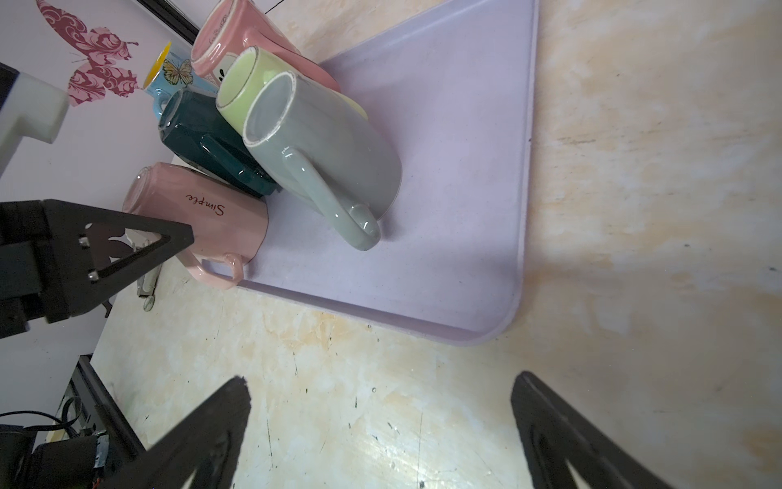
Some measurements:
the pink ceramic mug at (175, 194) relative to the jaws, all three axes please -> Left 19.3 centimetres, up 0.6 centimetres, forward 17.8 centimetres.
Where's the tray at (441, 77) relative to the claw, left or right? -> Right.
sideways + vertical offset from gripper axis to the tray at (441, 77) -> Right 5.1 centimetres, up 9.6 centimetres.
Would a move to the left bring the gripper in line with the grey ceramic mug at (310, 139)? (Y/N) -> Y.
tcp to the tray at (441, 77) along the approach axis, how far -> 21.4 centimetres.
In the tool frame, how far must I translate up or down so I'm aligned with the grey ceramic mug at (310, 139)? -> Up 6.2 centimetres.
